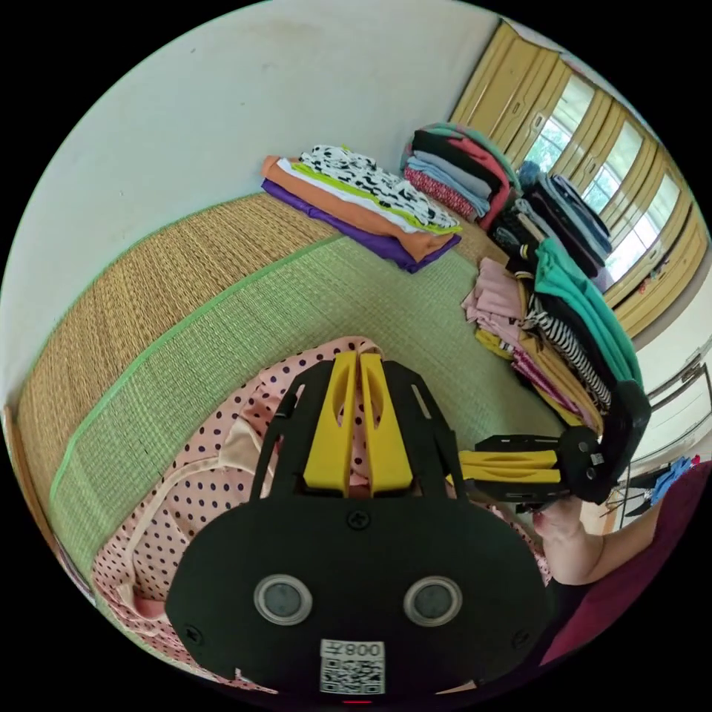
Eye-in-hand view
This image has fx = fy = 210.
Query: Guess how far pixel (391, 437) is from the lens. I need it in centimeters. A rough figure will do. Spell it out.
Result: eight centimetres
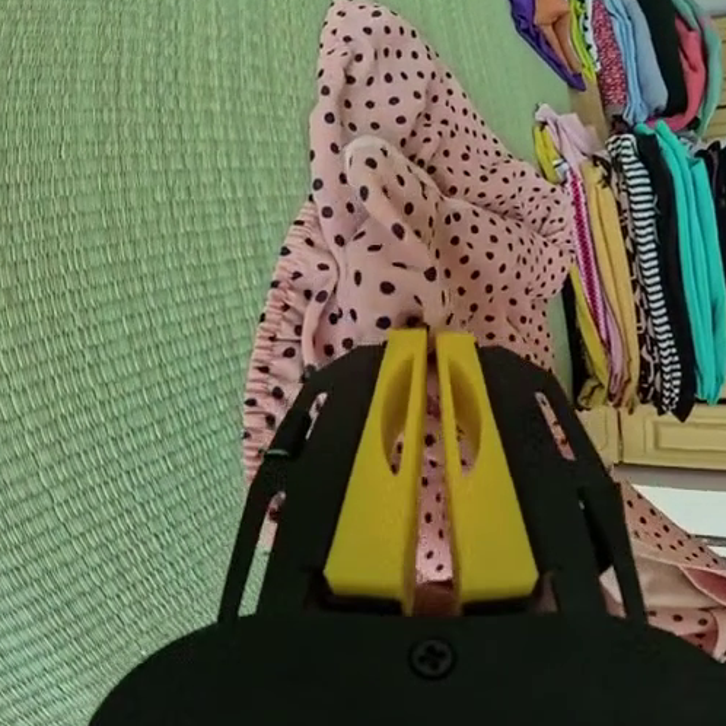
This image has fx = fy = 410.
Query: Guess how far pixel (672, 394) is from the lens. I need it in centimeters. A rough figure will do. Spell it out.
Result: fifty-three centimetres
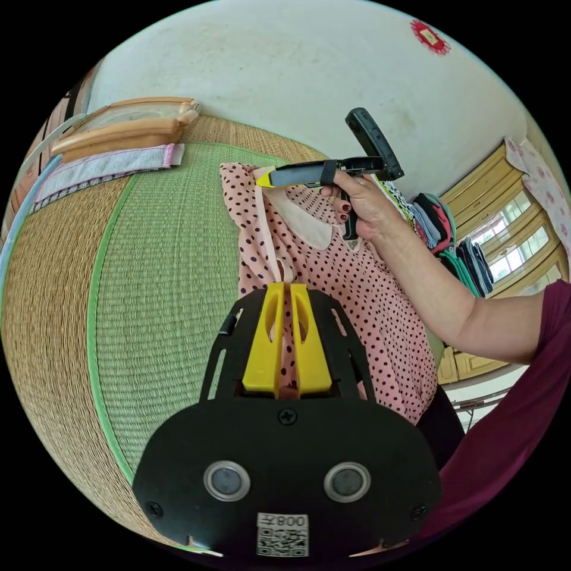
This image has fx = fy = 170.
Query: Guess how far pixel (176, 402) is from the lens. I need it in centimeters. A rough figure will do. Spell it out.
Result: fourteen centimetres
